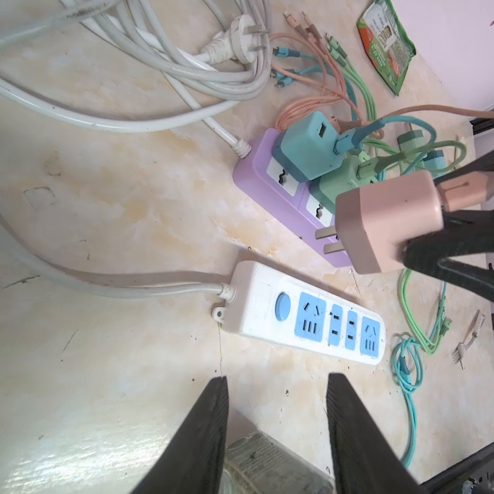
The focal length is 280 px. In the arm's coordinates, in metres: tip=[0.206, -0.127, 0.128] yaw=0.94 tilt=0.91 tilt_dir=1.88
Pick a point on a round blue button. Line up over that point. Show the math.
Round blue button: at (283, 301)
Going straight down, the gripper lands at: (163, 349)
Gap right in the picture: about 0.080 m
Gap up in the picture: about 0.030 m
Picture right, in the arm's axes = (cos(yaw), sin(yaw)) = (cos(0.94), sin(0.94)) = (0.590, 0.808)
Picture up, in the arm's axes = (-sin(yaw), cos(yaw)) = (-0.808, 0.590)
Move = gap right * picture right + gap up * picture up = 0.080 * (0.590, 0.808) + 0.030 * (-0.808, 0.590) = (0.023, 0.082) m
New position = tip + move = (0.206, -0.127) + (0.023, 0.082) = (0.229, -0.045) m
Distance to move = sqrt(0.023^2 + 0.082^2) = 0.085 m
Lined up already (within 0.02 m)? 0.085 >= 0.02, so no
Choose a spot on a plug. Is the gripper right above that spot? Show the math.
Plug: at (390, 211)
Going straight down, the gripper lands at: (163, 349)
Gap right in the picture: about 0.050 m
Gap up in the picture: about 0.065 m
Picture right, in the arm's axes = (cos(yaw), sin(yaw)) = (cos(0.94), sin(0.94)) = (0.590, 0.808)
Picture up, in the arm's axes = (-sin(yaw), cos(yaw)) = (-0.808, 0.590)
Move = gap right * picture right + gap up * picture up = 0.050 * (0.590, 0.808) + 0.065 * (-0.808, 0.590) = (-0.023, 0.079) m
New position = tip + move = (0.206, -0.127) + (-0.023, 0.079) = (0.183, -0.048) m
Distance to move = sqrt((-0.023)^2 + 0.079^2) = 0.082 m
Lined up (within 0.02 m)? 0.082 >= 0.02, so no
